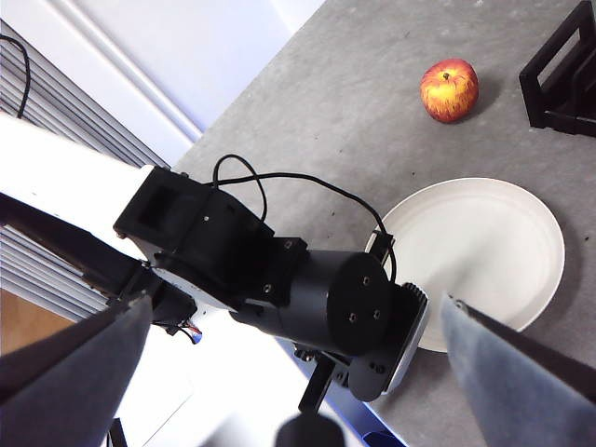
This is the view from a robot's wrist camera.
What distance separates pixel (444, 70) from the camera? Use m.
Answer:
Close to 0.528 meters.
Tell which is farther away: the apple at (449, 89) or pixel (84, 358).
Answer:
The apple at (449, 89), it's more distant.
Of pixel (558, 216) and pixel (101, 73), which sits deeper in the scene?
Answer:
Pixel (101, 73) is deeper.
What's the range from the camera to the plate rack at (563, 74)? Use m.
Answer:
The depth is 0.460 meters.
How far from the camera would you say pixel (205, 155) is? Use m.
Answer:
Approximately 0.888 meters.
Out of pixel (355, 22) and pixel (236, 22), which one is the farther away?
Answer:
pixel (236, 22)
What's the distance between the apple at (449, 89) and the plate rack at (563, 74)? Use m.
Answer:
Roughly 0.120 meters.
need distance pixel (236, 22) to pixel (444, 70)
Use m.
Answer:
Approximately 1.117 meters.
